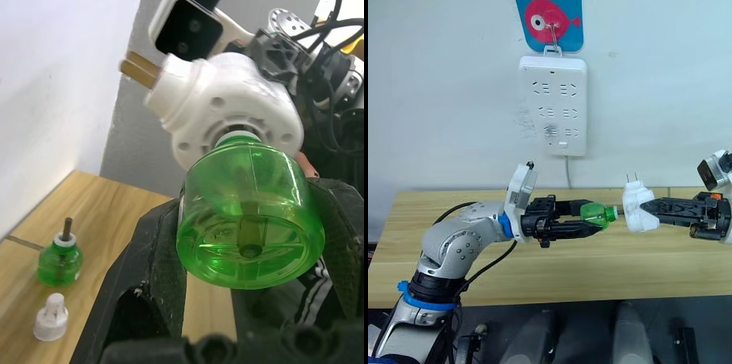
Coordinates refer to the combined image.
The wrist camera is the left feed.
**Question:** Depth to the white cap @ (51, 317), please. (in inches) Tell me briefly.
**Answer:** The range from the camera to the white cap @ (51, 317) is 10.9 in.

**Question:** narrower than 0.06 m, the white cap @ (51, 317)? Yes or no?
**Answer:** yes

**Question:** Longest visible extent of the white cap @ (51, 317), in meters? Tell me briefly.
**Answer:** Based on the photo, the length of the white cap @ (51, 317) is estimated at 0.048 m.

